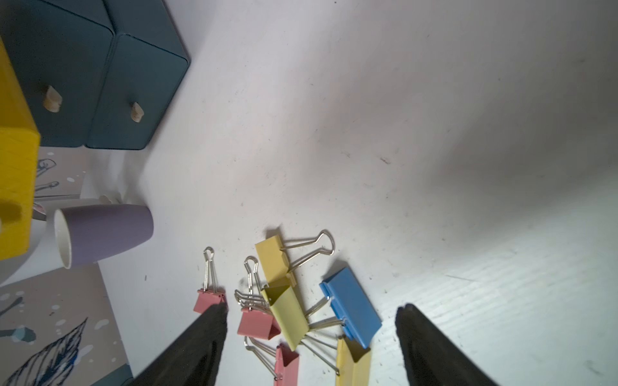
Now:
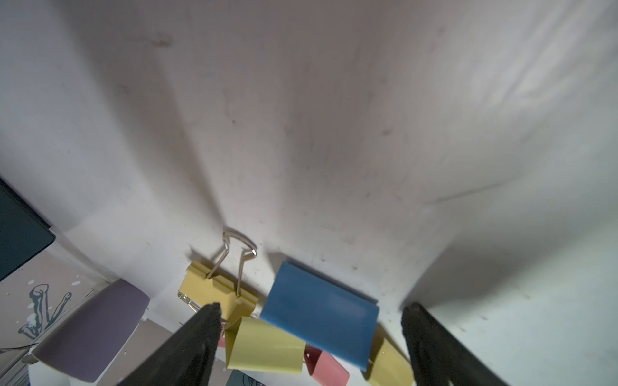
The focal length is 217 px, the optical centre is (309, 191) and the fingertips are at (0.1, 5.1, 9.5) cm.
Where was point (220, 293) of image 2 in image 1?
[282, 263]
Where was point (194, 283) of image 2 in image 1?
[270, 248]
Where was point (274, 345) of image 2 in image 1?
[294, 319]
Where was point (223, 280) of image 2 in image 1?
[285, 257]
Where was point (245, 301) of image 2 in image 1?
[291, 278]
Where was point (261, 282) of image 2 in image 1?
[307, 274]
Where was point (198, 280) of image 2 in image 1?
[275, 247]
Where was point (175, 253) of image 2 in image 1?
[256, 222]
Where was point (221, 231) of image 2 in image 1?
[321, 230]
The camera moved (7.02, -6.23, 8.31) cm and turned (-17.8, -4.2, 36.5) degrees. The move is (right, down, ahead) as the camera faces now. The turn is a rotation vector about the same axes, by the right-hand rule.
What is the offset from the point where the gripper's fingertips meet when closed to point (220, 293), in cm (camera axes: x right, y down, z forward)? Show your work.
Same point in image 1: (282, 263)
Lens distortion: small
With the camera's turn undone = (282, 263) rotated by (17.8, 4.2, -36.5) degrees = (323, 194)
Disparity in x = 323 - 220 = 103 px
Pixels from centre = 323 - 309 = 14 px
Depth = (focal length * move right - pixels from centre * move ahead) / disparity = (217 * 7.02 - 14 * 8.31) / 103 = (1523.34 - 116.34) / 103 = 1407 / 103 = 13.7 cm
Right of the camera ~ -5.6 cm
Down from the camera ~ 6.0 cm
Offset = (right, down, depth) - fingertips = (-5.6, 6.0, 13.7) - (0.1, 5.1, 9.5) = (-5.7, 0.9, 4.2) cm
Is that point where the fingertips would close? no
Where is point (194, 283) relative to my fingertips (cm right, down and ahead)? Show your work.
Same point in image 1: (270, 248)
Lens distortion: small
With the camera's turn undone = (270, 248) rotated by (17.8, 4.2, -36.5) degrees = (306, 190)
Disparity in x = 306 - 194 = 112 px
Pixels from centre = 306 - 309 = -3 px
Depth = (focal length * move right - pixels from centre * move ahead) / disparity = (217 * 7.02 - (-3) * 8.31) / 112 = (1523.34 - (-24.93)) / 112 = 1548.27 / 112 = 13.8 cm
Right of the camera ~ -7.4 cm
Down from the camera ~ 5.5 cm
Offset = (right, down, depth) - fingertips = (-7.4, 5.5, 13.8) - (0.1, 5.1, 9.5) = (-7.5, 0.4, 4.3) cm
Is that point where the fingertips would close? no
